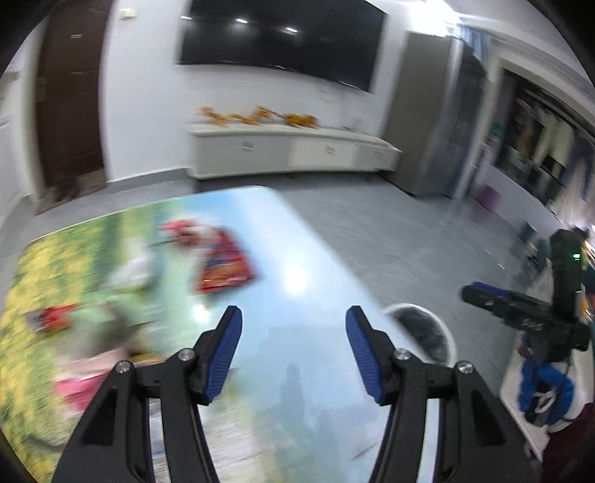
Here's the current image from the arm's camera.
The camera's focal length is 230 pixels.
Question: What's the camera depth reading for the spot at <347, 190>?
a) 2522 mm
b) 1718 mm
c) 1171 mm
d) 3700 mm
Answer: b) 1718 mm

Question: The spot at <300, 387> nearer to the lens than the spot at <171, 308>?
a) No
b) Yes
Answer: b) Yes

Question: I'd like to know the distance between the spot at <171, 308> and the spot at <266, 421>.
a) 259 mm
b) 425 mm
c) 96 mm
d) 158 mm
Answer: d) 158 mm

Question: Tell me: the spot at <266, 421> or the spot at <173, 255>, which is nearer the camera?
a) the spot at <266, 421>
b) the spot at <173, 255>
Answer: a) the spot at <266, 421>

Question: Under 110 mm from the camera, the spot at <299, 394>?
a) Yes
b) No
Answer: b) No

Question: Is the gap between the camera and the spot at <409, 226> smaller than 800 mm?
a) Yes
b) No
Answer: b) No

